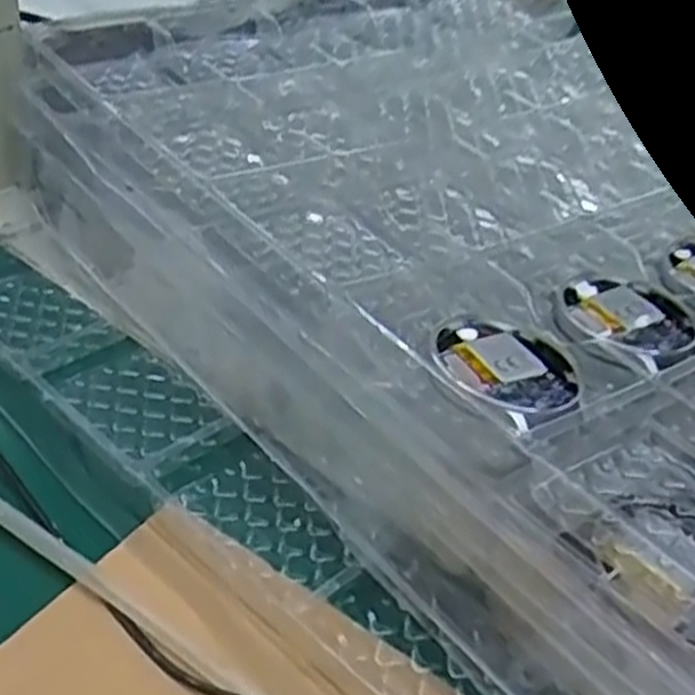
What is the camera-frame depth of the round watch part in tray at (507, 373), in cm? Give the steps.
Opposite edges: (436, 338), (578, 397)
Real size across the line of sight ≈ 4.4 cm
Apparent size = √((578 - 436)² + (397 - 338)²) = 154 px
Focal length ≈ 880 px
Distance = focal length × real size / apparent size = 880 × 4.4 / 154 = 25.1 cm
